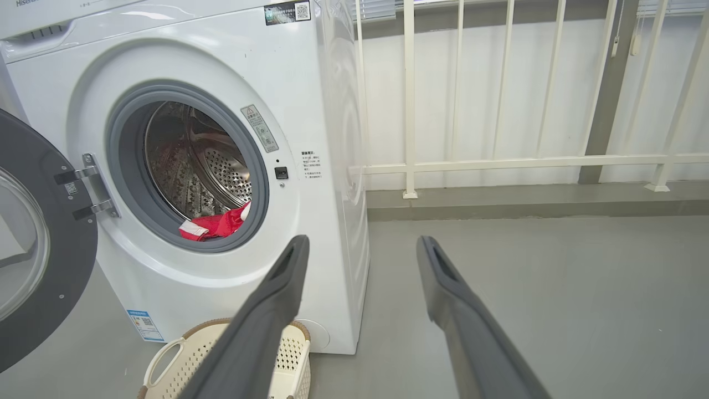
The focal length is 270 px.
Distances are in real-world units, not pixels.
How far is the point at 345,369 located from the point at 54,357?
863mm

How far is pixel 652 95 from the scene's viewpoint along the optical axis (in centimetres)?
105.8

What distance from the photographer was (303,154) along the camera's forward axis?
0.459 meters

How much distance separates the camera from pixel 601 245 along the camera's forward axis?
1.007 metres

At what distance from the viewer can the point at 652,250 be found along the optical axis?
3.103ft

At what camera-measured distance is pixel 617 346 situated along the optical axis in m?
0.624

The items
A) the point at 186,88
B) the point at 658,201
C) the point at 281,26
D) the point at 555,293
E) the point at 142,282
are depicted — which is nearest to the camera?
the point at 281,26

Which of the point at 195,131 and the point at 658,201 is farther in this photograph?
the point at 658,201

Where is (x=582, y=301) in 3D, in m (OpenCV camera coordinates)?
(0.665, 0.237, 0.772)

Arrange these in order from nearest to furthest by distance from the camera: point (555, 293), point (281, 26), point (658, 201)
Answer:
1. point (281, 26)
2. point (555, 293)
3. point (658, 201)

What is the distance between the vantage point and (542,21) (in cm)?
109.1

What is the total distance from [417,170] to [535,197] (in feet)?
1.922

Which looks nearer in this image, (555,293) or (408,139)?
(555,293)

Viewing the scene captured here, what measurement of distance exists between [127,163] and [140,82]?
0.181m

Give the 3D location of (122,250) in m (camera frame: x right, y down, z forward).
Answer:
(-0.531, 0.069, 0.607)

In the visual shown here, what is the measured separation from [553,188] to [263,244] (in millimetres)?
1476

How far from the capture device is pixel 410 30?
115.0 cm

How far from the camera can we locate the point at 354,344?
0.647 metres

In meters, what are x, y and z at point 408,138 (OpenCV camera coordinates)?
(0.266, -0.401, 1.341)

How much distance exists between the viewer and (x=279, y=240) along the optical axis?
56.0 centimetres

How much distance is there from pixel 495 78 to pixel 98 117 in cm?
142.4

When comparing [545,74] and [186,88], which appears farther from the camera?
[545,74]

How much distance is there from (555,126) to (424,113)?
61.2 centimetres
